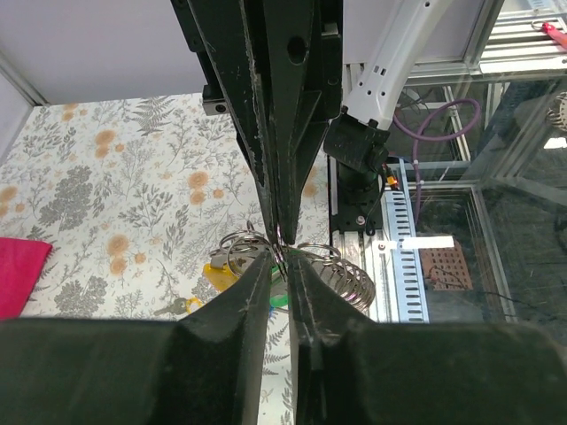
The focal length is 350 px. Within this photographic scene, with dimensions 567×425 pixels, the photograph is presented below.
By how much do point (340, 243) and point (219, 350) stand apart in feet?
1.70

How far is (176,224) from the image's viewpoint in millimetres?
605

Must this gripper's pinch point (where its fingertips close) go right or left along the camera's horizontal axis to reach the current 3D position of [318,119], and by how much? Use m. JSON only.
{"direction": "right", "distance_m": 0.022}

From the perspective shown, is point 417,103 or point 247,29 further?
point 417,103

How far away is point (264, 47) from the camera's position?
0.14m

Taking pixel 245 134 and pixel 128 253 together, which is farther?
pixel 128 253

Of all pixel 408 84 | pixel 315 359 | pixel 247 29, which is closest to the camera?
pixel 315 359

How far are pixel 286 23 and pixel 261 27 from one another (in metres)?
0.01

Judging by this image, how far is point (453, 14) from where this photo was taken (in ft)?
2.14

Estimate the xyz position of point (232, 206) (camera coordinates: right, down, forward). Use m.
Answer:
(-0.094, -0.019, 0.609)

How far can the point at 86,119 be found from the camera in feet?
2.56

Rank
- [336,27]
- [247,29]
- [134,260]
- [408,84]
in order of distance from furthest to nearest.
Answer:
[408,84] → [134,260] → [336,27] → [247,29]

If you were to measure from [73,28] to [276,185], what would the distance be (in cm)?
80.3

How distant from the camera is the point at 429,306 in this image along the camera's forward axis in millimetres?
484

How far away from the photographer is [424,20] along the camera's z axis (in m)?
0.41

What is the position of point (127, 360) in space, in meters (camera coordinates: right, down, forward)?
(-0.014, 0.013, 0.031)

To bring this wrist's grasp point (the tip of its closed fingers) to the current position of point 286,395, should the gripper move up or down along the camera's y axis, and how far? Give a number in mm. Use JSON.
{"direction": "down", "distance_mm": 216}

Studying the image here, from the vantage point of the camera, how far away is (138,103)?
2.572ft

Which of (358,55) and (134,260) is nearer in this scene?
(134,260)

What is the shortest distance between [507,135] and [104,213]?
75.7cm

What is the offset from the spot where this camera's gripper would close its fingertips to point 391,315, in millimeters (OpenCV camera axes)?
(152, 120, 334)

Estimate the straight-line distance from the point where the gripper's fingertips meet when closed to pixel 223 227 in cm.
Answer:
45.1

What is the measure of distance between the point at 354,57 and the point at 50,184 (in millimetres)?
690

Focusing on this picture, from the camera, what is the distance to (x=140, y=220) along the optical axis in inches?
24.38

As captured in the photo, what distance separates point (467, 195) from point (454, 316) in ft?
0.70

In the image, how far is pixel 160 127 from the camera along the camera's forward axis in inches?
28.92

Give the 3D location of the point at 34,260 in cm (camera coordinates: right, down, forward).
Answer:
(-43.3, 7.5, 58.8)
